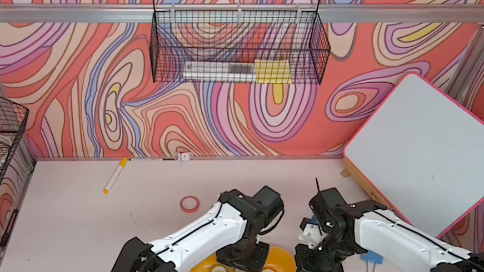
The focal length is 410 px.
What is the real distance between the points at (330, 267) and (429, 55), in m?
0.623
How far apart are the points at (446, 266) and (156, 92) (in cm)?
82.0
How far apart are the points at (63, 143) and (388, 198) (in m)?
0.929
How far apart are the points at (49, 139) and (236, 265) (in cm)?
71.2
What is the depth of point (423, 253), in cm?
54.8
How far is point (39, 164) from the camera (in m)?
1.242
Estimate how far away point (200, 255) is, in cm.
62.4
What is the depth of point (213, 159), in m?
1.262
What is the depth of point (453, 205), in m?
0.930
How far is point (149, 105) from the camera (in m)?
1.128
